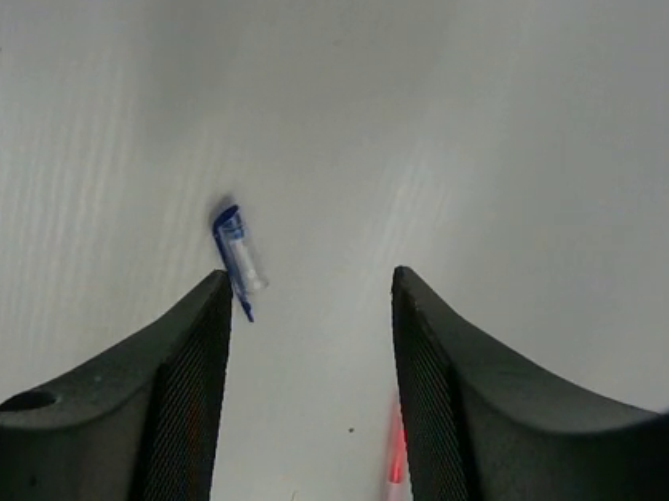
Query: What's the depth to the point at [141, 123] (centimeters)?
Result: approx. 21.0 centimeters
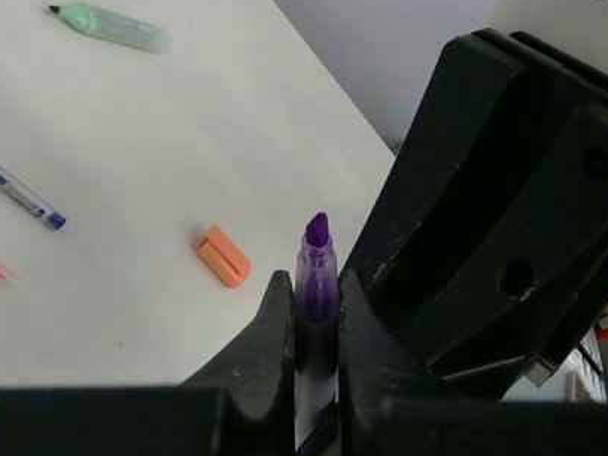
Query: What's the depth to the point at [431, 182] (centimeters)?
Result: approx. 15.5 centimeters
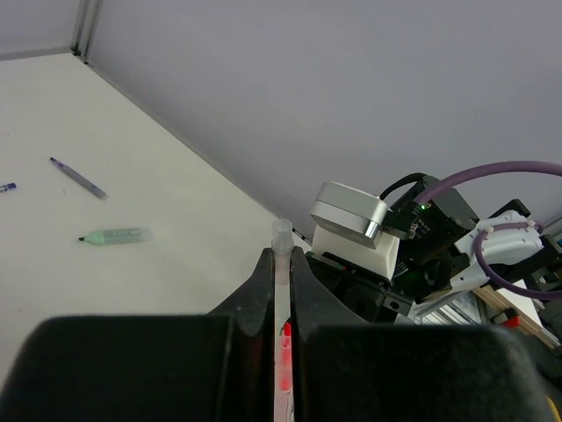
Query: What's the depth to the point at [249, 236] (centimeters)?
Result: approx. 69.3 centimeters
